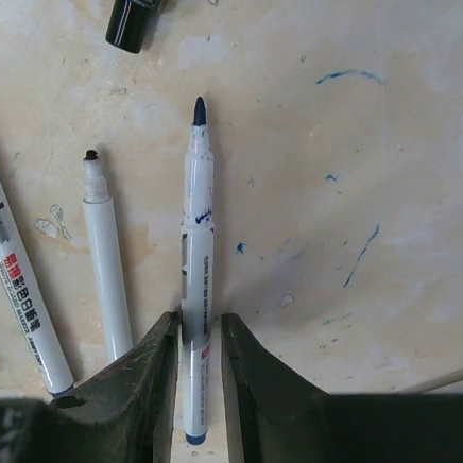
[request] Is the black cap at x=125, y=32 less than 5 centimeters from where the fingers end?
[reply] No.
